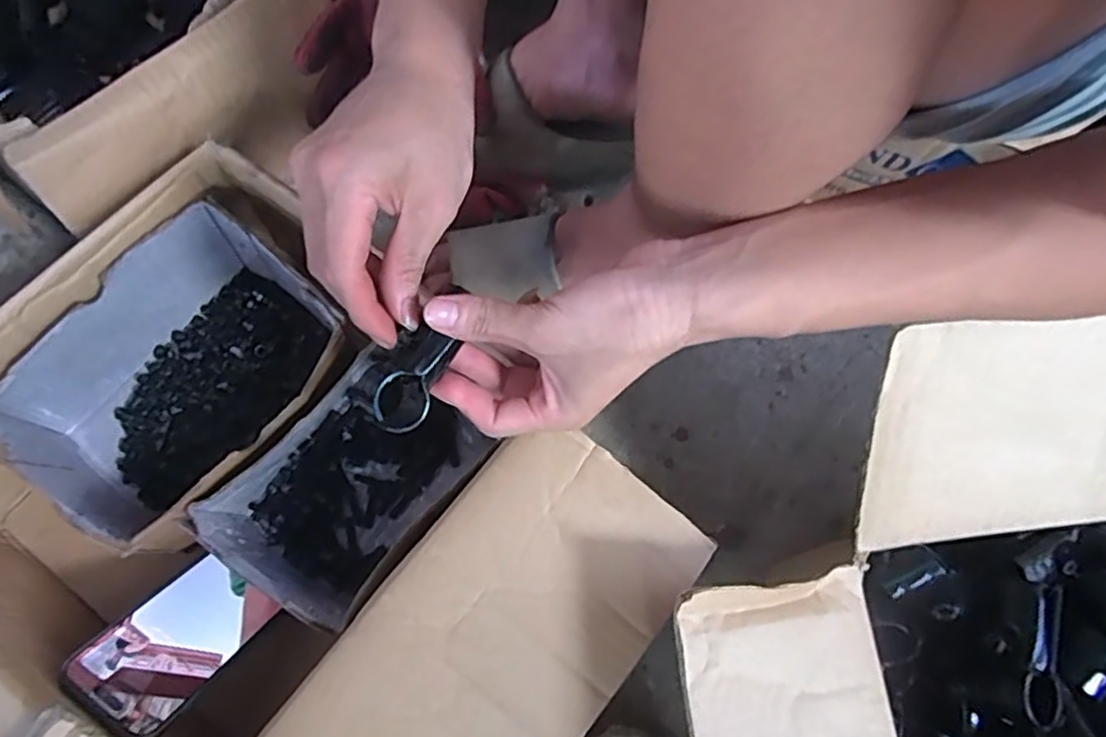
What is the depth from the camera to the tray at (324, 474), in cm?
47.0
